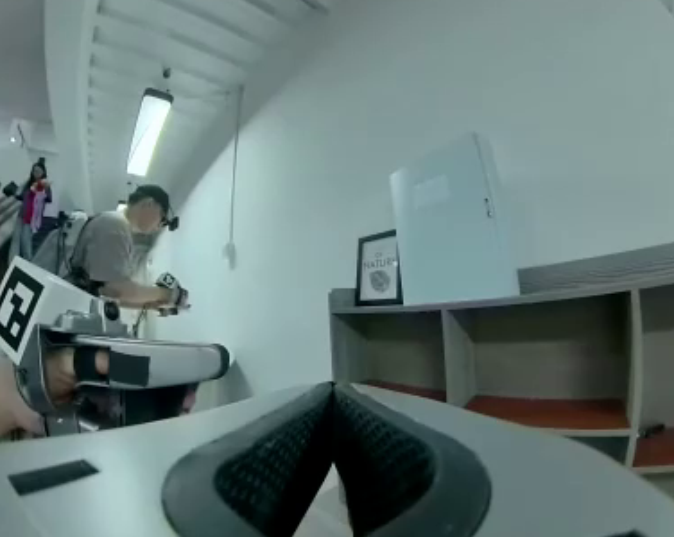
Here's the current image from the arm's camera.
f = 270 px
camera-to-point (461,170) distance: 0.480 m
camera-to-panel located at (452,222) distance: 0.501 m
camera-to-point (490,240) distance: 0.437 m
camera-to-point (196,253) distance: 2.024 m
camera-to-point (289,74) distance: 1.214 m
